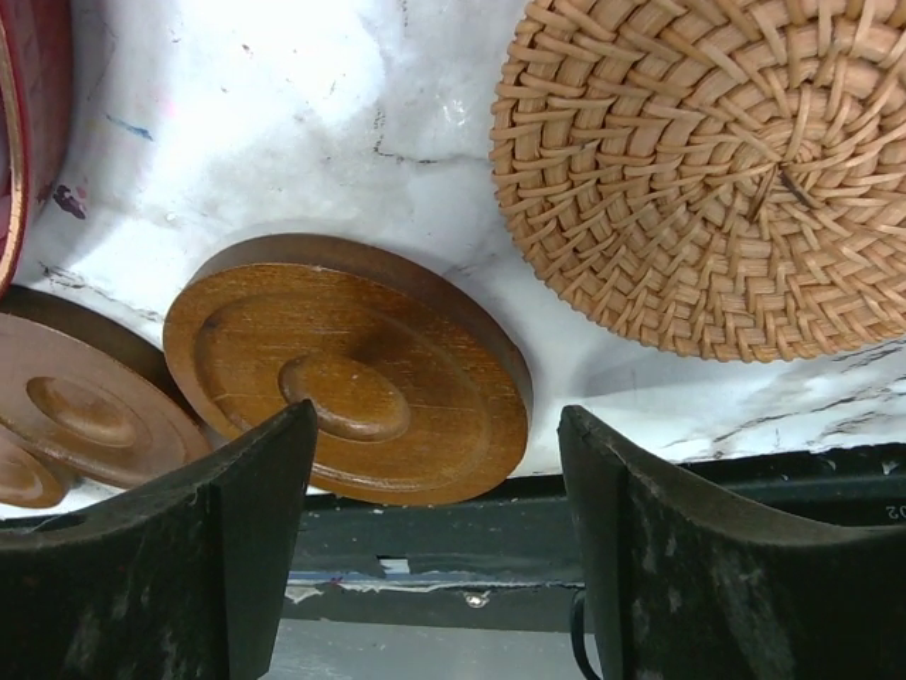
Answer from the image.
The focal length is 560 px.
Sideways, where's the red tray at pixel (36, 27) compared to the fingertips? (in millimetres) Left 66 millimetres.
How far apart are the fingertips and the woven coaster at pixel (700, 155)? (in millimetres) 89 millimetres.
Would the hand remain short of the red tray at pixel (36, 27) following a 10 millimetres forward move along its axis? Yes.
